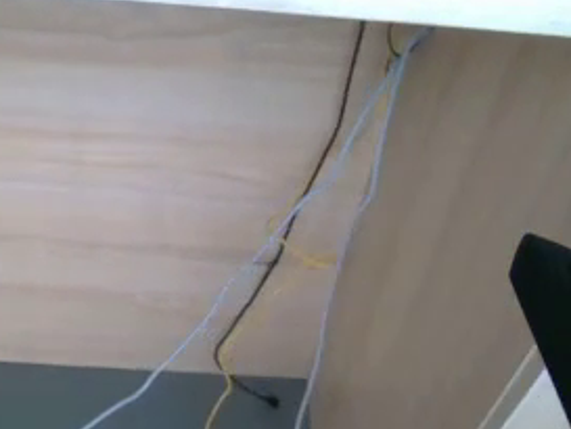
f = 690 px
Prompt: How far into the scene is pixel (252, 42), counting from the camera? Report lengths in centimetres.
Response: About 88.5 centimetres from the camera.

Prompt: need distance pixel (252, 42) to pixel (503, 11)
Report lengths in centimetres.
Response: Looks like 60.7 centimetres.

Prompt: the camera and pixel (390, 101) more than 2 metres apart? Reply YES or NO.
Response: NO

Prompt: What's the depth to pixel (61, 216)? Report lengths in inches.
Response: I'd estimate 41.0 inches.

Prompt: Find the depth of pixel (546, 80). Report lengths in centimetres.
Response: About 57.7 centimetres.

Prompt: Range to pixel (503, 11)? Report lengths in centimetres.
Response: The depth is 30.4 centimetres.

